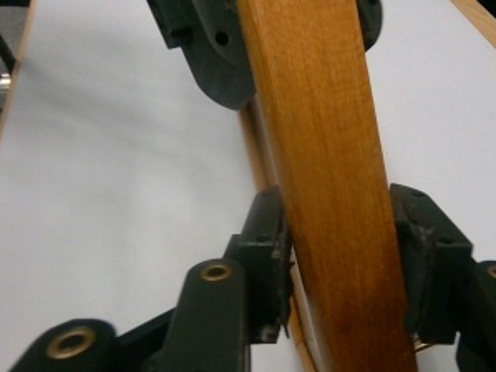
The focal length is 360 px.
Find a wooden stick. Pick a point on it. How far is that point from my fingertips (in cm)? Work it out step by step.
Where the fingertips would meet: pixel (331, 220), depth ≈ 11.2 cm
Wooden stick: pixel (302, 34), depth ≈ 6.9 cm
Ahead = object depth - fingertip depth = 6.9 - 11.2 = -4.3 cm
Right of the fingertips ≈ -0.9 cm
Down from the fingertips ≈ -3.8 cm
Total distance = √(ahead² + right² + down²) = √((-4.3)² + (-0.9)² + (-3.8)²) = 5.8 cm
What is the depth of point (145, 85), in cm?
32.4
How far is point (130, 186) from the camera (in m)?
0.257
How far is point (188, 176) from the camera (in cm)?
26.8
